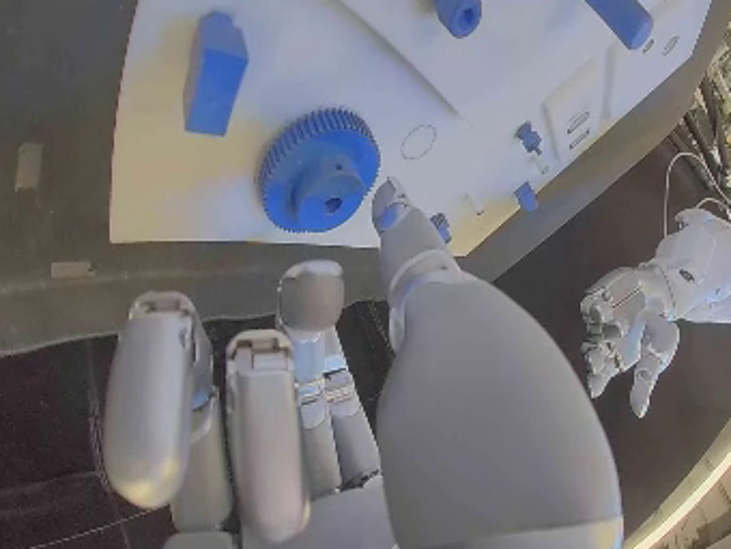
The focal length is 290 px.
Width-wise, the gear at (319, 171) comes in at 5.6 cm.
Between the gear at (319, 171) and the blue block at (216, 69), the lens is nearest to the blue block.
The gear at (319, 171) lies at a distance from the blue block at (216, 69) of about 6.1 cm.
